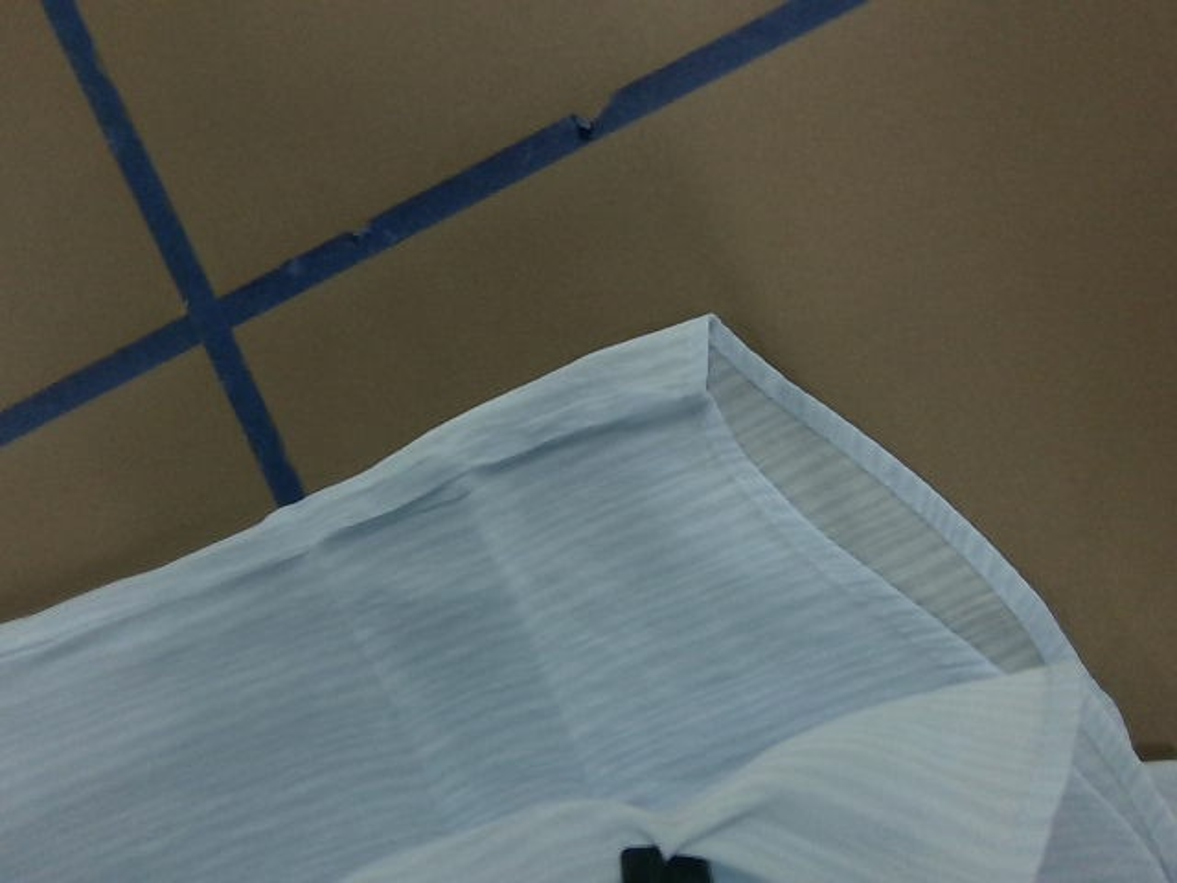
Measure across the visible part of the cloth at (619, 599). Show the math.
Physical span ≈ 28.2 cm
Edges: (72, 599), (1039, 599)
Span in pixels = 1039 - 72 = 967 px
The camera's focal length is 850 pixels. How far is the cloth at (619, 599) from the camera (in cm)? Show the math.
Depth = focal length · physical span / span in pixels = 850 · 28.2 / 967 = 24.8 cm
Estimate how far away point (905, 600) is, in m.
0.23
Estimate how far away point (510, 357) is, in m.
0.24
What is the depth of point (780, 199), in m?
0.23
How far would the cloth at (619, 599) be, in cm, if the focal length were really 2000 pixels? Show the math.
Depth = focal length · physical span / span in pixels = 2000 · 28.2 / 967 = 58.3 cm
